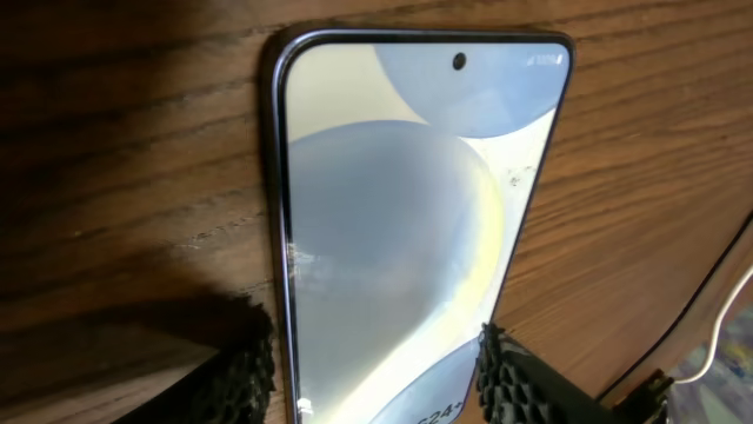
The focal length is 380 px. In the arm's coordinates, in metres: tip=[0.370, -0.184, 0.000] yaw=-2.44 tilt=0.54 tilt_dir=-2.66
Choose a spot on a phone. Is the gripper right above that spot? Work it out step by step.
Phone: at (408, 112)
Where the gripper would land: (355, 321)
Offset right in the image ≈ 0.014 m
Offset up in the image ≈ 0.055 m
Image right, in the arm's axes = (cos(yaw), sin(yaw)) = (cos(-2.44), sin(-2.44)) = (-0.764, -0.645)
Image up, in the arm's axes = (-sin(yaw), cos(yaw)) = (0.645, -0.764)
Move = offset right × image right + offset up × image up = 0.014 × (-0.764, -0.645) + 0.055 × (0.645, -0.764) = (0.025, -0.051) m
Goal = tip + move = (0.370, -0.184) + (0.025, -0.051) = (0.395, -0.235) m
Length of the move = √(0.025² + (-0.051)²) = 0.057 m
Lined up (within 0.02 m)? 0.057 ≥ 0.02, so no
